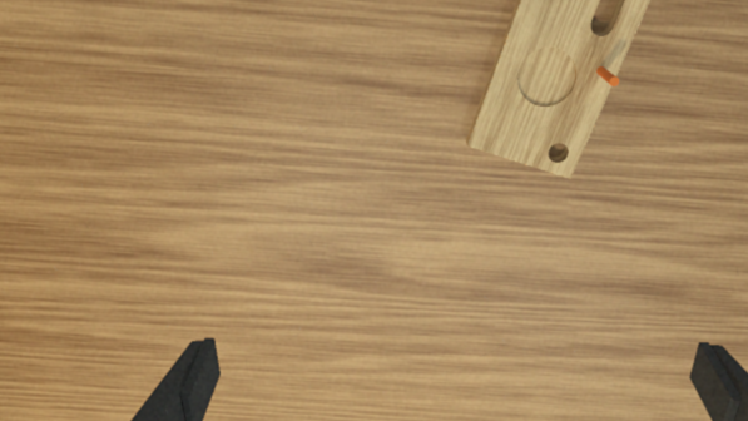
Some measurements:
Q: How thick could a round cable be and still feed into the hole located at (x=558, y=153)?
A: 0.013 m
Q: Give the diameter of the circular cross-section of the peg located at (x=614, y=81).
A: 0.006 m
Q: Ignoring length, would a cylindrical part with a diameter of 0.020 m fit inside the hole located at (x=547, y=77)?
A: Yes
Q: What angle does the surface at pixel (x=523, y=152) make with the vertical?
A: 90°
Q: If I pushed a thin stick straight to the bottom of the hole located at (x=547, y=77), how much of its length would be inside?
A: 0.003 m
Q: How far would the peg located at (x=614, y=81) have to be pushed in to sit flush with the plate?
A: 0.032 m
